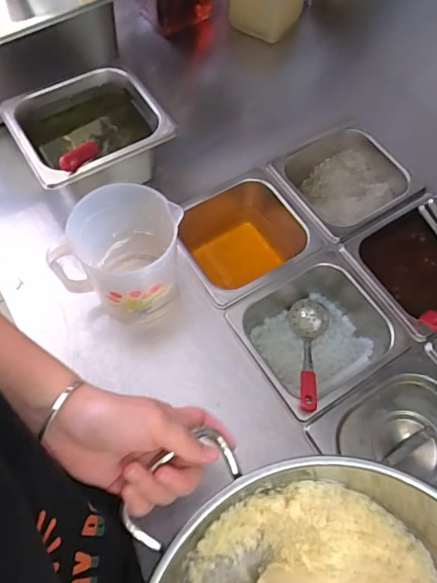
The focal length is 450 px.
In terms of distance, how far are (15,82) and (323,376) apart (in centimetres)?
58.2

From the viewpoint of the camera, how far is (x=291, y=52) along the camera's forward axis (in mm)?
853

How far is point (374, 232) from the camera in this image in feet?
2.07

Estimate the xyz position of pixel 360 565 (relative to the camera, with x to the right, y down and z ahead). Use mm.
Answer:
(128, 248, 412)

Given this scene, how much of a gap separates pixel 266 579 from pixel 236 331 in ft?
0.83

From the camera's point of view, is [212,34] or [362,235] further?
[212,34]

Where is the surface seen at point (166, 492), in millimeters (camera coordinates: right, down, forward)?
(-35, 133, 300)

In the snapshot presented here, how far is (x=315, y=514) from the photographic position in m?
0.43

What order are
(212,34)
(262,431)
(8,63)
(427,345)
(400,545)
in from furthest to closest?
(212,34) → (8,63) → (427,345) → (262,431) → (400,545)

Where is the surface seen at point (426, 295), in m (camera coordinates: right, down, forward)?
(0.280, 0.005, 0.612)

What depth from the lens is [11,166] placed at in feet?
2.32

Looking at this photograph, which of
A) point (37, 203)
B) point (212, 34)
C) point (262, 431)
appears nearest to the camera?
point (262, 431)

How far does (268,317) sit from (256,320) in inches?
0.70

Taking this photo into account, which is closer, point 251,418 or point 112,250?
point 251,418

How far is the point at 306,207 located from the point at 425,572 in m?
0.42

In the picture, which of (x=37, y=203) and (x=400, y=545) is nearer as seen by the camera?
(x=400, y=545)

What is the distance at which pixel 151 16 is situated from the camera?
777 millimetres

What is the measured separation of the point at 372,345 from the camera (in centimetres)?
58.7

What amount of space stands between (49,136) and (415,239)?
0.53 m

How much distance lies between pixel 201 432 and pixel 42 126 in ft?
1.66

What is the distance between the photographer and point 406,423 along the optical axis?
1.665 ft

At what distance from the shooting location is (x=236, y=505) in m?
0.44

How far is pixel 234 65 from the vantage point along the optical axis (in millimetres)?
817
